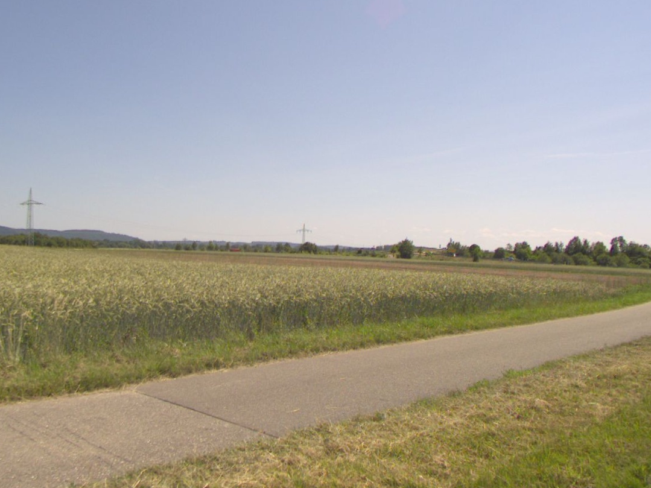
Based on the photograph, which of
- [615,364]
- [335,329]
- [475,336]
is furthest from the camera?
[475,336]

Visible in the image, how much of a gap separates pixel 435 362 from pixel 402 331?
8.70 ft

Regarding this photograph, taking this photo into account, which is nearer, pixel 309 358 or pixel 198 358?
pixel 198 358

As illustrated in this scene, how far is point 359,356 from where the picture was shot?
33.0ft

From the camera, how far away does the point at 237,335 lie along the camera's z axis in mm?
10391

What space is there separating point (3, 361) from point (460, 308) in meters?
13.0

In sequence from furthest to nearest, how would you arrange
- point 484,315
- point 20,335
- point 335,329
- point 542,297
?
point 542,297, point 484,315, point 335,329, point 20,335

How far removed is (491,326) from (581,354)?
487 centimetres

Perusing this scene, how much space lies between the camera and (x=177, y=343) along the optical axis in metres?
9.50

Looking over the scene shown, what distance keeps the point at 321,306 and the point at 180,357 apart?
5.15m

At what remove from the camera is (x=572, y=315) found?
19785mm

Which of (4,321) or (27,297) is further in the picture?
(27,297)

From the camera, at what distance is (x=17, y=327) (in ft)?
28.7

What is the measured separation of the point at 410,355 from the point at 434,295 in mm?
6546

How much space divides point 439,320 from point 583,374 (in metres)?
5.65

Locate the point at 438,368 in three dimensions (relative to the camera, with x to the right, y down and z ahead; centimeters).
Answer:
(166, 182, 933)

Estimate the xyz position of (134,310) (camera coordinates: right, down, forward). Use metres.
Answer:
(-3.26, 1.09, 9.87)

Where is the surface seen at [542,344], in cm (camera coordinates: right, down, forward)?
(422, 192, 1261)

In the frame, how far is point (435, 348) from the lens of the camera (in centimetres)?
1145

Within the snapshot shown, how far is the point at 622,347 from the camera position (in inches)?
459

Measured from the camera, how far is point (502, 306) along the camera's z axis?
19613 millimetres

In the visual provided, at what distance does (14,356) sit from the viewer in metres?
7.62
